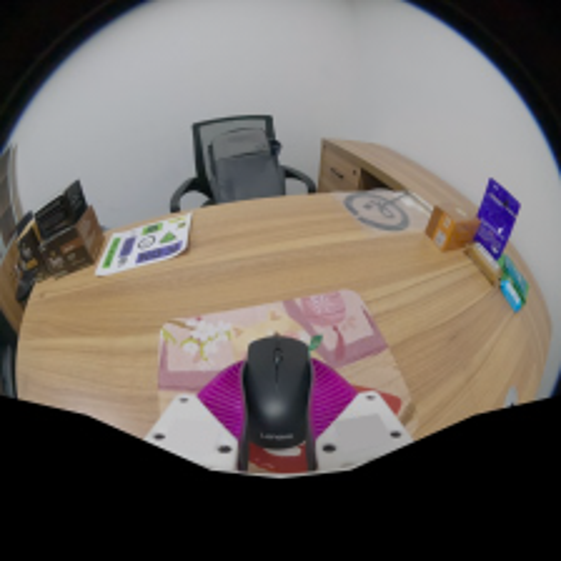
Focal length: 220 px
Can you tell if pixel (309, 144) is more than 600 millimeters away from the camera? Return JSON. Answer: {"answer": true}
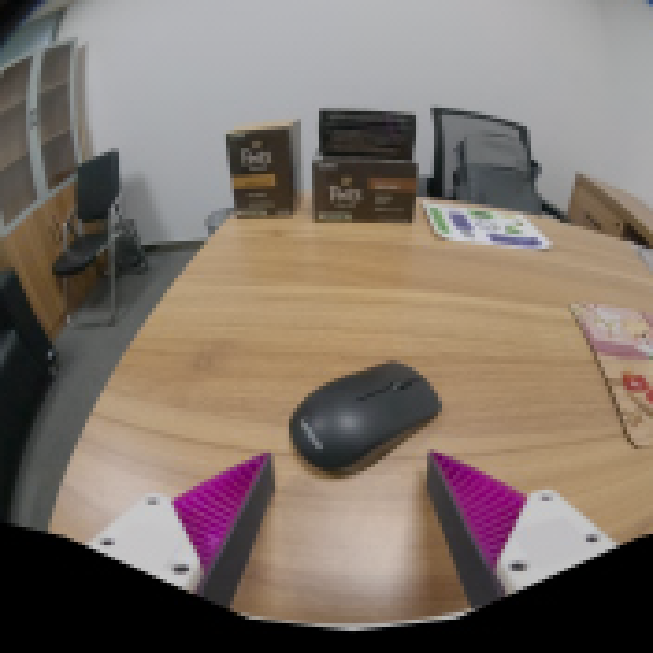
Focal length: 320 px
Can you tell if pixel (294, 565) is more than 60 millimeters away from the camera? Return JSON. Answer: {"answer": true}
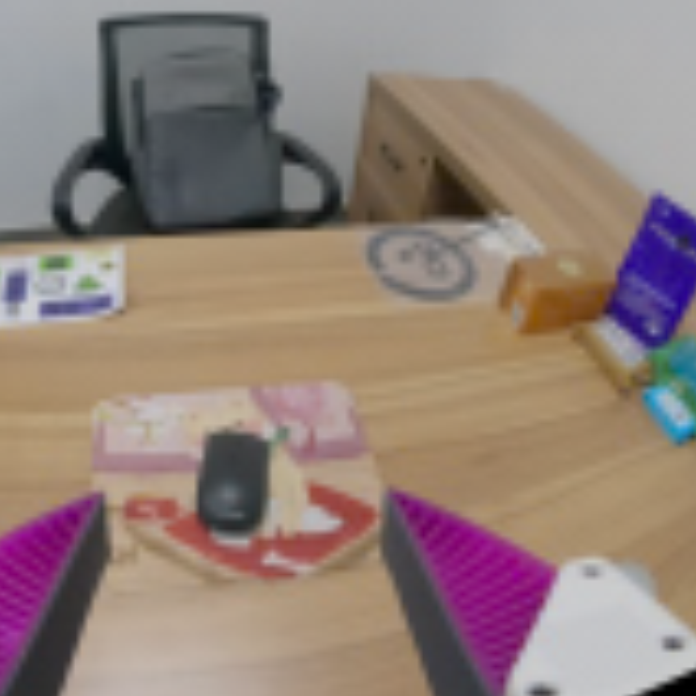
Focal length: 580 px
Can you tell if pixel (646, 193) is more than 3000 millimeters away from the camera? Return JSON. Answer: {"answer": false}
